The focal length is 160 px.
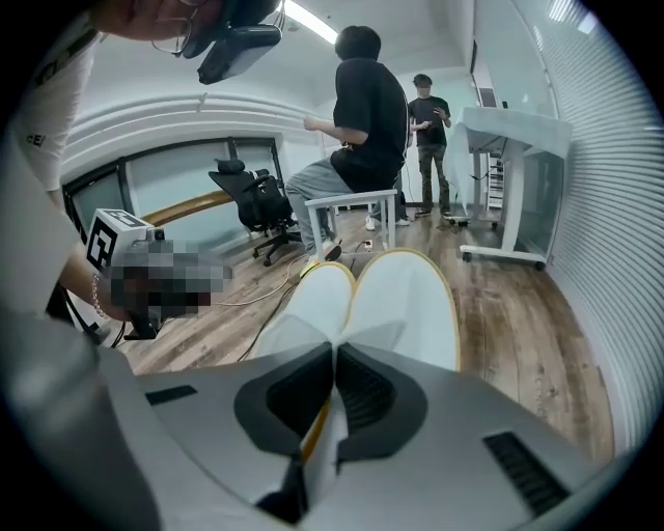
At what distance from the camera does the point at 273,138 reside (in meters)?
2.482

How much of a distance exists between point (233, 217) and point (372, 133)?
2.620m

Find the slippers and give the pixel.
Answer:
[399, 301]

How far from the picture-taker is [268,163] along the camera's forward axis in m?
2.575

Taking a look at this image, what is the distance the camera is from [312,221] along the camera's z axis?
67.1 cm

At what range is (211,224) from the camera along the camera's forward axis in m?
2.049

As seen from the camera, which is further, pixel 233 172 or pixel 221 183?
pixel 233 172

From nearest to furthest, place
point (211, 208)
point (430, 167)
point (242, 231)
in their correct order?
point (430, 167) < point (211, 208) < point (242, 231)

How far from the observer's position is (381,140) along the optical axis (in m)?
0.474

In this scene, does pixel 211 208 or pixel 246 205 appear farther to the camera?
pixel 211 208

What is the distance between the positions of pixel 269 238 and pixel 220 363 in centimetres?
203.0

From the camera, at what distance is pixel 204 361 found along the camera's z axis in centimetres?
46.1

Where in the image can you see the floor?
(540, 311)

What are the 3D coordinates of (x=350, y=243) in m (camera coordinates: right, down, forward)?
(0.145, -0.212, 1.365)

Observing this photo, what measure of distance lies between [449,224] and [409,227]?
0.475m

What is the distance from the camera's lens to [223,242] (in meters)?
2.250

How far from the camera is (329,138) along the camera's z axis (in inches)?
112.50

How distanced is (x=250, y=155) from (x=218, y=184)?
1.815 metres

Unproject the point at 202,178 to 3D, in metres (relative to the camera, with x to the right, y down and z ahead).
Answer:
(-1.981, -1.345, 1.799)
